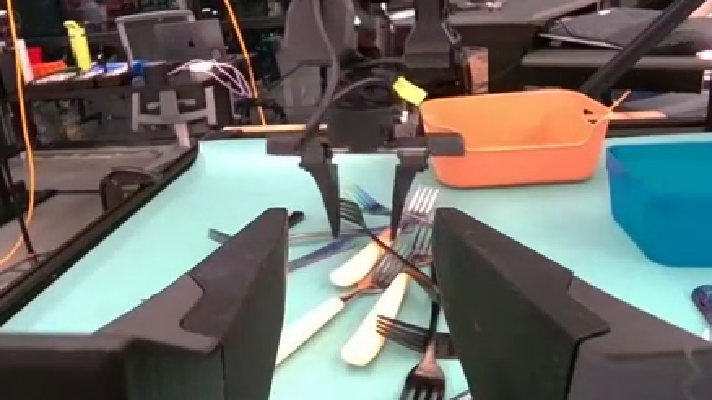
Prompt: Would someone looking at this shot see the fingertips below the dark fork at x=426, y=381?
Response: no

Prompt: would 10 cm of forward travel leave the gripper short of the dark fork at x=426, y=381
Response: yes

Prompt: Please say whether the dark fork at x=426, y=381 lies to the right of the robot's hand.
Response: yes

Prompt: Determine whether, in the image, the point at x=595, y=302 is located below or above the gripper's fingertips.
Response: below

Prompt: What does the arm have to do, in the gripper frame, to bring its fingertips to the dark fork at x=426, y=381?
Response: right 6.1 cm / down 19.8 cm / forward 15.7 cm

